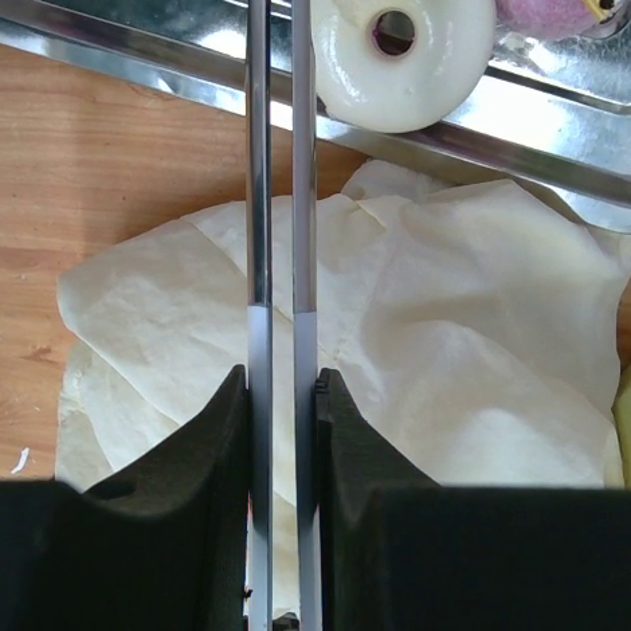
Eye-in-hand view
### As seen in the frame, should the white donut at (384,93) be carried up or down to reach the cloth at (471,287)?
Down

### keeping the gripper still, which horizontal direction in the frame should the cloth at (471,287) go to line up with it?
Left

### Based on this photo, does the white donut at (384,93) appear right of the end effector?
Yes

